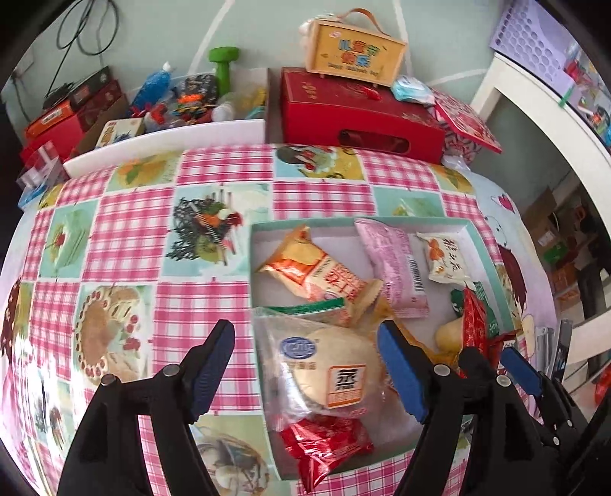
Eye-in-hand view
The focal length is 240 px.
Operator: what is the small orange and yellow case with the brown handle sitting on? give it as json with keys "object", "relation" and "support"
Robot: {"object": "small orange and yellow case", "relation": "on", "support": "red box"}
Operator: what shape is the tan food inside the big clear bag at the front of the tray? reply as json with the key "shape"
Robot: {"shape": "round"}
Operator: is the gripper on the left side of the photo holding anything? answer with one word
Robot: no
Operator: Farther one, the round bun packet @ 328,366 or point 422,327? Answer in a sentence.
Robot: That's point 422,327.
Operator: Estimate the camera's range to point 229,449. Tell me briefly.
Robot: Estimated at 15 cm.
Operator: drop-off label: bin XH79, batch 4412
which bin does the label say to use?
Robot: the label says to use bin XH79.
